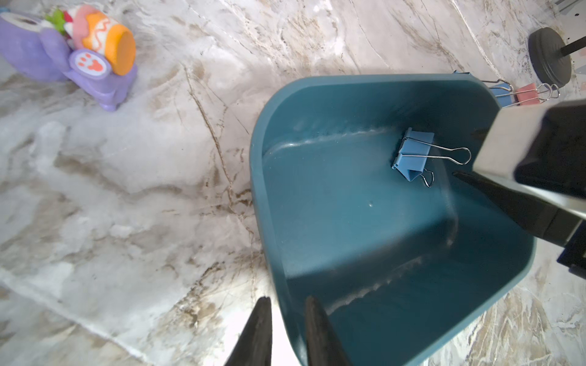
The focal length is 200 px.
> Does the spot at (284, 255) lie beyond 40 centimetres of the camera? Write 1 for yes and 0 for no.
0
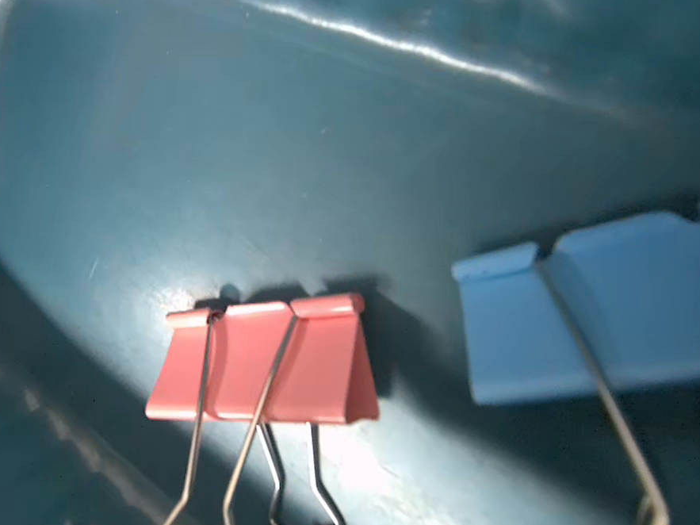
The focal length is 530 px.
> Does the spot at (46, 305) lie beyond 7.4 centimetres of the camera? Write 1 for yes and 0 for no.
1
